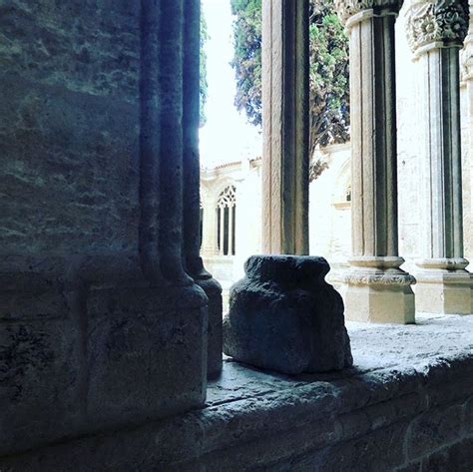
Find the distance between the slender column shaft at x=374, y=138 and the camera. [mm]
about 3673 millimeters
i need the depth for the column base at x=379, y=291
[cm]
about 357.7 centimeters
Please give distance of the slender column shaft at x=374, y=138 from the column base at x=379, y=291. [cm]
about 75.0 centimeters
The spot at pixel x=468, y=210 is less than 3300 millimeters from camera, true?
no
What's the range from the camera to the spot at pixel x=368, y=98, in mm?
about 3700 millimeters
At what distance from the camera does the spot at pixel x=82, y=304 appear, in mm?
about 2047 millimeters
